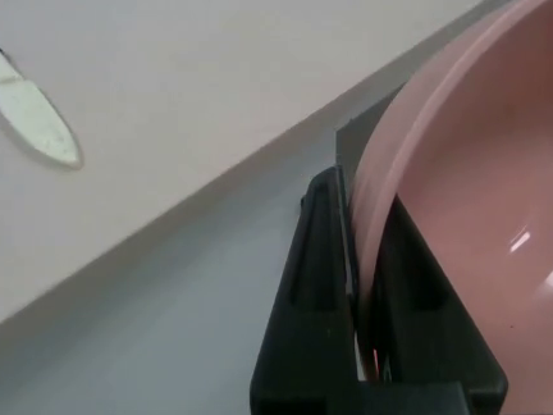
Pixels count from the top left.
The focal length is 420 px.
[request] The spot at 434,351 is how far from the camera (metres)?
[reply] About 0.067 m.
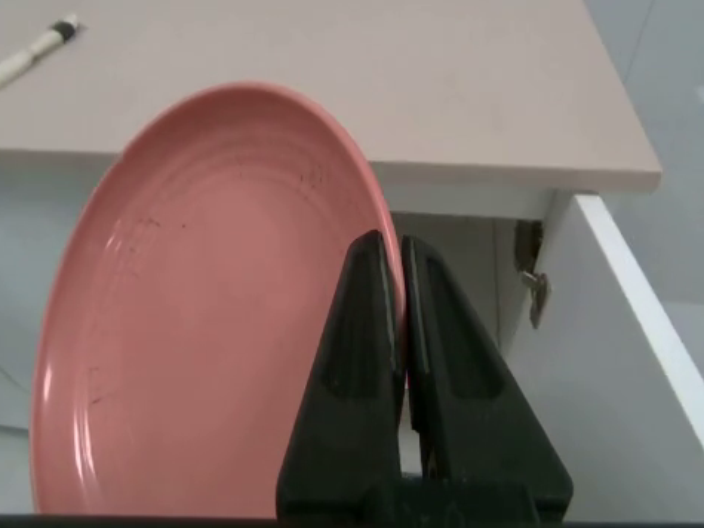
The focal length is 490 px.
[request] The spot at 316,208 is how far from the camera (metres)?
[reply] About 0.146 m.
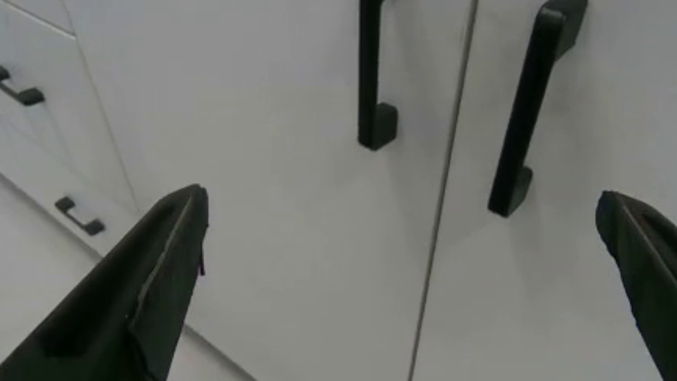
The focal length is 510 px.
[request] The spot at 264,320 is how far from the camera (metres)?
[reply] About 0.525 m.
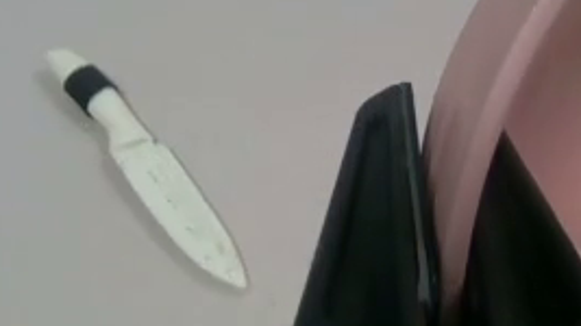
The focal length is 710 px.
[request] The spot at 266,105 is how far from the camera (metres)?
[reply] About 0.410 m.
